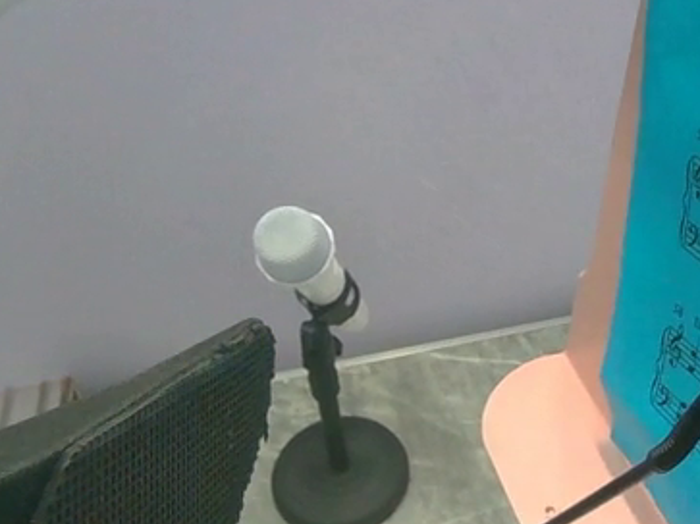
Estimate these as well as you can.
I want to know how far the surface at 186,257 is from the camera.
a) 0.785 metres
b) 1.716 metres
a
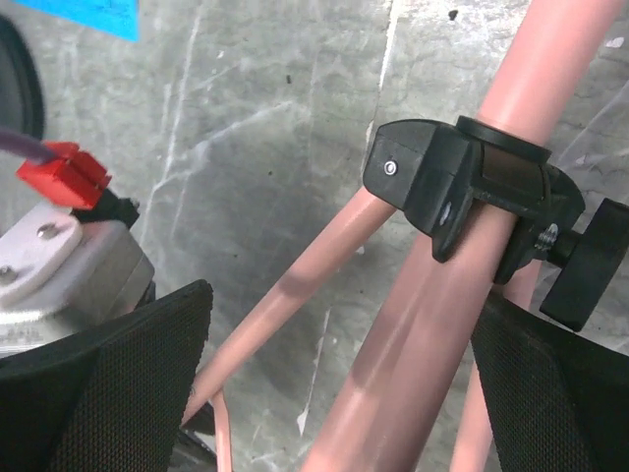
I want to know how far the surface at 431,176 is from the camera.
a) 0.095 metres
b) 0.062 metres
a
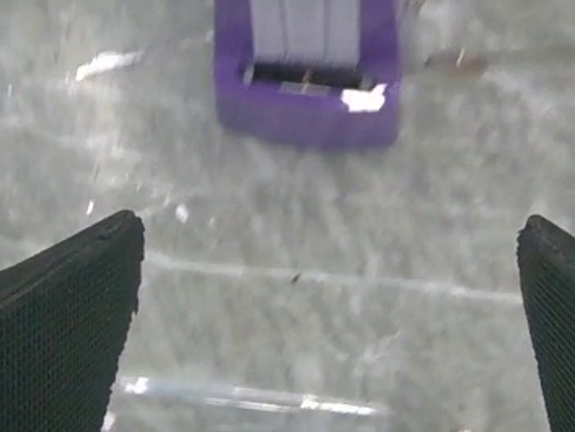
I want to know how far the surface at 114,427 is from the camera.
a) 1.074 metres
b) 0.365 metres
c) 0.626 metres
b
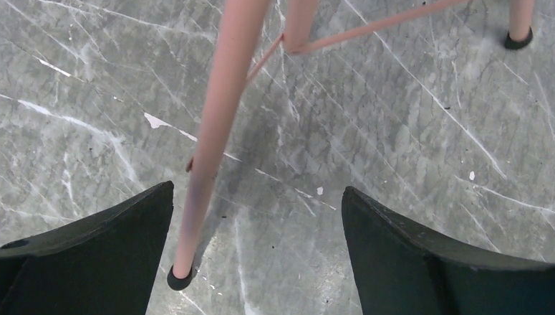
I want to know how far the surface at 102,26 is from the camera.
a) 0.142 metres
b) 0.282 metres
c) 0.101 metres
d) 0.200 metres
b
